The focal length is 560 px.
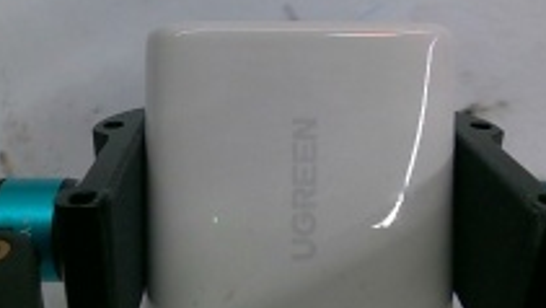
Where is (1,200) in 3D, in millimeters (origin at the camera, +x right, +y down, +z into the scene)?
(-41, 7, 83)

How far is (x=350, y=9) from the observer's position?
0.527ft

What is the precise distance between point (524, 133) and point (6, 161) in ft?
0.47

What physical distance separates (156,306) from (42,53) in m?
0.09

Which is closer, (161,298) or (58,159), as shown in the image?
(161,298)

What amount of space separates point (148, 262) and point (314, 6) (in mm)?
96

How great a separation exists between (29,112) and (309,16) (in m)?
0.08

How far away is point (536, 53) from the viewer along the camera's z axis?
0.544 feet

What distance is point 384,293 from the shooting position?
0.289 ft

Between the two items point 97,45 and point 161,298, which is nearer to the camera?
point 161,298

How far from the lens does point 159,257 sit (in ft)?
0.29

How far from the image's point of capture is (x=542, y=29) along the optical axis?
0.17 metres

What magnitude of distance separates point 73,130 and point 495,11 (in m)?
0.12

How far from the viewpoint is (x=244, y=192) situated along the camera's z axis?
0.09 meters

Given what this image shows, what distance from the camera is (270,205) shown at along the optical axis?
86 mm

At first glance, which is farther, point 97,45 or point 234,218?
point 97,45

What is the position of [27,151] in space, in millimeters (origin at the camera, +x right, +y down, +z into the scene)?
(-66, -1, 146)

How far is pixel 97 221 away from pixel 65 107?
8.6cm

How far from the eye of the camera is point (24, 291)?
0.207 feet

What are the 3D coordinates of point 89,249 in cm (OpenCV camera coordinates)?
(-2.4, 1.3, 7.3)

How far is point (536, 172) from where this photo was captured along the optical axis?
0.16 metres
